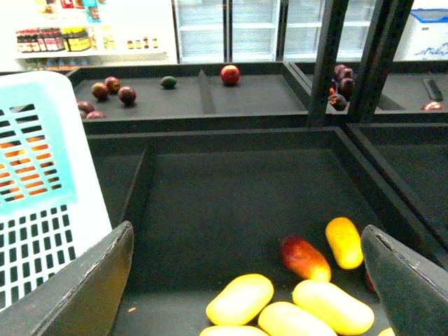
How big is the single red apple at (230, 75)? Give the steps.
True span ≈ 9.9 cm
Opposite edges: (230, 65), (230, 85)
Apparent span = 85 - 65 = 20 px
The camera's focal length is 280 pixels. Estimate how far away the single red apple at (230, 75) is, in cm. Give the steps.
Distance = focal length · true span / apparent span = 280 · 9.9 / 20 = 138.6 cm
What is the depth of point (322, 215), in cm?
66.6
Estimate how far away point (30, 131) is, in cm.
36.8
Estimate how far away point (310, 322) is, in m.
0.42
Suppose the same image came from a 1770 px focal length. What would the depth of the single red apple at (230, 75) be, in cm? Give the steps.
Distance = focal length · true span / apparent span = 1770 · 9.9 / 20 = 876.1 cm
